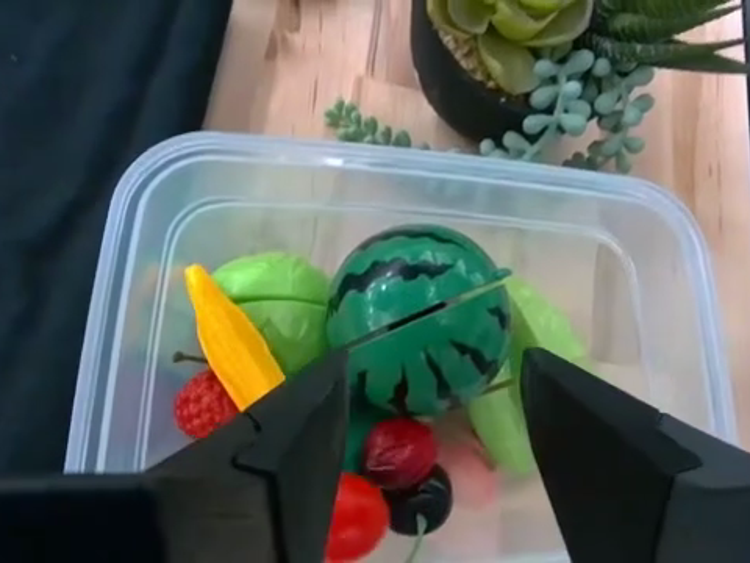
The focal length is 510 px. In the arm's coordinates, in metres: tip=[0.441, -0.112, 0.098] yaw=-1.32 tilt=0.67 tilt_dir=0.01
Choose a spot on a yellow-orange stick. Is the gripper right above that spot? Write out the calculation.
Yellow-orange stick: pixel (233, 338)
Spot straight below the gripper: (409, 391)
Offset right in the picture ~ -0.052 m
Offset up in the picture ~ 0.016 m
Picture right, in the arm's axes = (cos(yaw), sin(yaw)) = (cos(-1.32), sin(-1.32)) = (0.248, -0.969)
Picture up, in the arm's axes = (-sin(yaw), cos(yaw)) = (0.969, 0.248)
Move = offset right * picture right + offset up * picture up = -0.052 * (0.248, -0.969) + 0.016 * (0.969, 0.248) = (0.003, 0.054) m
New position = tip + move = (0.441, -0.112) + (0.003, 0.054) = (0.444, -0.058) m
Length of the move = sqrt(0.003**2 + 0.054**2) = 0.054 m
Lined up (within 0.02 m)? 0.054 >= 0.02, so no
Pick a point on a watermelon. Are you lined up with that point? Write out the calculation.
Watermelon: pixel (419, 338)
Spot straight below the gripper: (409, 391)
Offset right in the picture ~ 0.002 m
Offset up in the picture ~ 0.014 m
Picture right, in the arm's axes = (cos(yaw), sin(yaw)) = (cos(-1.32), sin(-1.32)) = (0.248, -0.969)
Picture up, in the arm's axes = (-sin(yaw), cos(yaw)) = (0.969, 0.248)
Move = offset right * picture right + offset up * picture up = 0.002 * (0.248, -0.969) + 0.014 * (0.969, 0.248) = (0.014, 0.002) m
New position = tip + move = (0.441, -0.112) + (0.014, 0.002) = (0.455, -0.110) m
Length of the move = sqrt(0.014**2 + 0.002**2) = 0.014 m
Lined up (within 0.02 m)? 0.014 < 0.02, so yes
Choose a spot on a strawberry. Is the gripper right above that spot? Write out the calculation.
Strawberry: pixel (205, 402)
Spot straight below the gripper: (409, 391)
Offset right in the picture ~ -0.059 m
Offset up in the picture ~ -0.002 m
Picture right, in the arm's axes = (cos(yaw), sin(yaw)) = (cos(-1.32), sin(-1.32)) = (0.248, -0.969)
Picture up, in the arm's axes = (-sin(yaw), cos(yaw)) = (0.969, 0.248)
Move = offset right * picture right + offset up * picture up = -0.059 * (0.248, -0.969) + (-0.002) * (0.969, 0.248) = (-0.017, 0.057) m
New position = tip + move = (0.441, -0.112) + (-0.017, 0.057) = (0.424, -0.055) m
Length of the move = sqrt((-0.017)**2 + 0.057**2) = 0.059 m
Lined up (within 0.02 m)? 0.059 >= 0.02, so no
